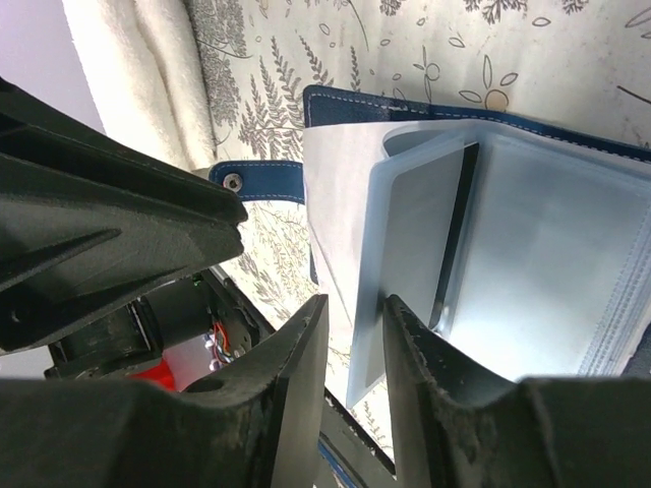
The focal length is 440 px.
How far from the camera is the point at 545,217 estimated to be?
141 mm

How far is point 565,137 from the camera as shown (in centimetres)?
13.6

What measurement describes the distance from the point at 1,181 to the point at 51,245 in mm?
24

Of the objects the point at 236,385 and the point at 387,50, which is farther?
the point at 387,50

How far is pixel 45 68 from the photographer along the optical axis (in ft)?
1.782

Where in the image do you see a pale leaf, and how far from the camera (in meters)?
[410, 234], 0.143 meters

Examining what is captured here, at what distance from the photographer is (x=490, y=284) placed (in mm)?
170

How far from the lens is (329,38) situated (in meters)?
0.216

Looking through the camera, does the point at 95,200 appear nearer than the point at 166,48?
Yes

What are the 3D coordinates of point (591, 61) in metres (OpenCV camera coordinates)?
(0.078, -0.054, 0.124)

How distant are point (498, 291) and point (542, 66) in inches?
3.22

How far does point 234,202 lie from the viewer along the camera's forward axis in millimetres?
154

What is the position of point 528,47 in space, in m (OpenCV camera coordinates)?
(0.066, -0.064, 0.138)

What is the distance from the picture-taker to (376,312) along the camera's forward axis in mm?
149

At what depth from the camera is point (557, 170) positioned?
0.437 ft

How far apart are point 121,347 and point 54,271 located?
0.280 meters

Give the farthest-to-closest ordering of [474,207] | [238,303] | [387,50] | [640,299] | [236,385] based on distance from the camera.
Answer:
[238,303] > [387,50] > [474,207] > [640,299] > [236,385]

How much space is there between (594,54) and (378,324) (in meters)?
0.107
